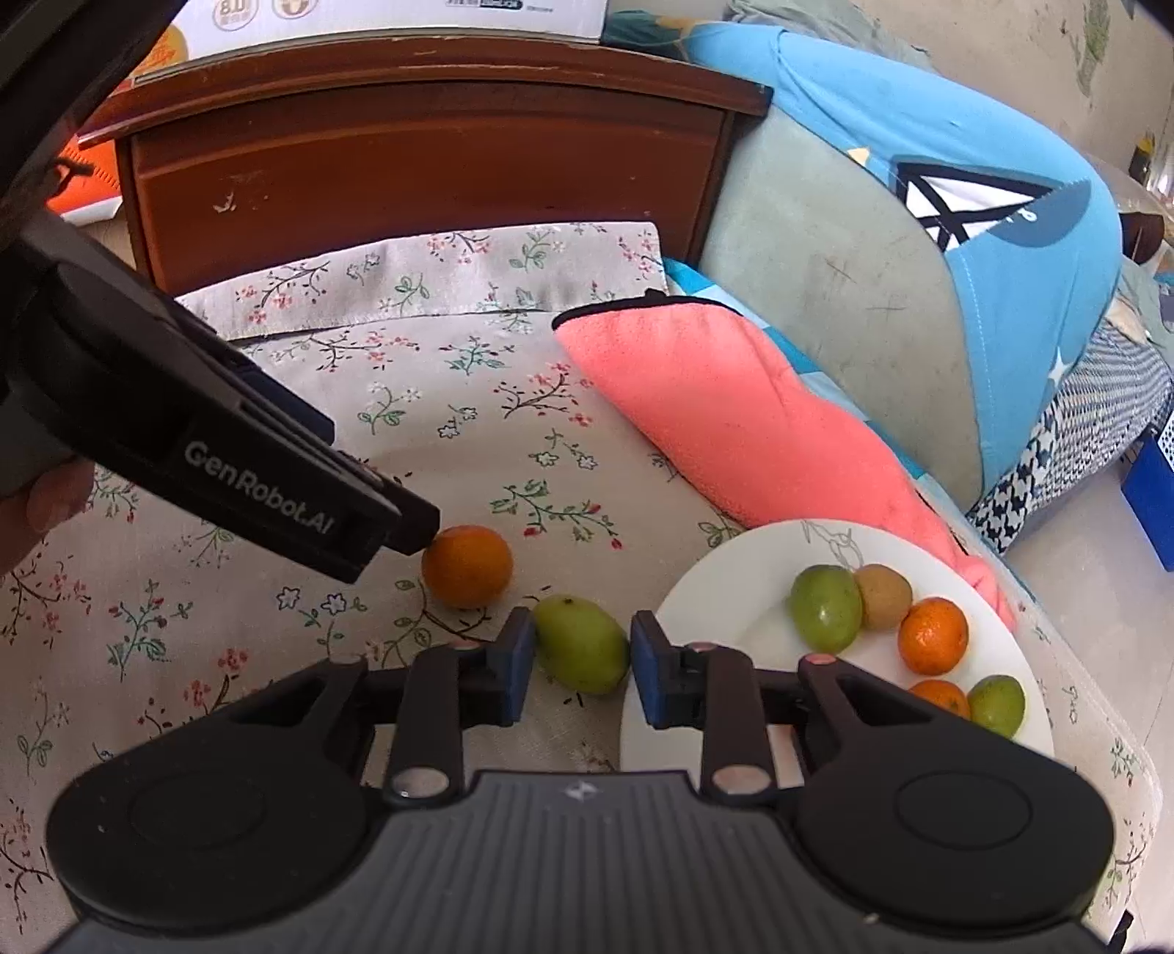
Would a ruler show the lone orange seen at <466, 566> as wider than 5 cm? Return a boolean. false
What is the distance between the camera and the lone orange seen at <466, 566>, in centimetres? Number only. 17.7
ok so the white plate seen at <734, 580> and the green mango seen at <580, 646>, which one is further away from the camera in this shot white plate
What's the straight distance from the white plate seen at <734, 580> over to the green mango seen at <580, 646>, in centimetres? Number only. 8.3
